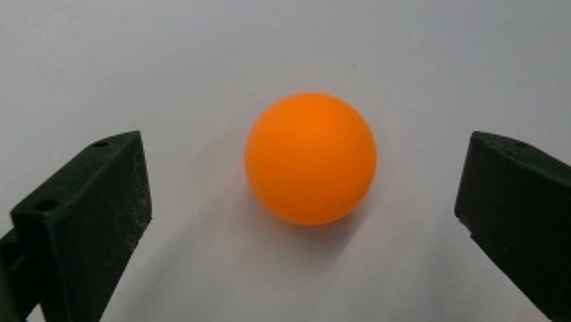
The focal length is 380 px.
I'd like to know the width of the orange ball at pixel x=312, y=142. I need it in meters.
0.037 meters
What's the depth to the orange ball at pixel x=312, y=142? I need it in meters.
0.101 meters
